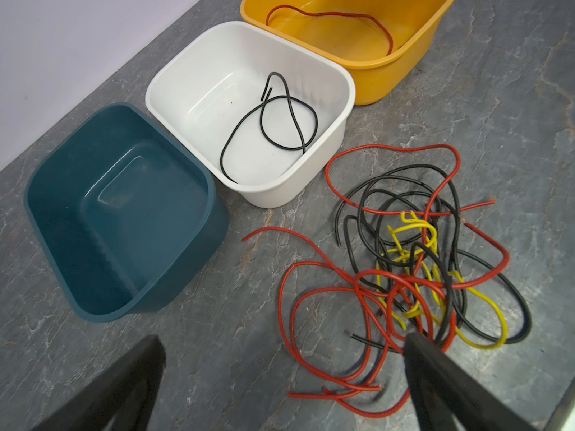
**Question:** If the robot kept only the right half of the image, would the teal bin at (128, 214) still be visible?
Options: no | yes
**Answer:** no

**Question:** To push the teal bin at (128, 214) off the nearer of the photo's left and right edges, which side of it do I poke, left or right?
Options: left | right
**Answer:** right

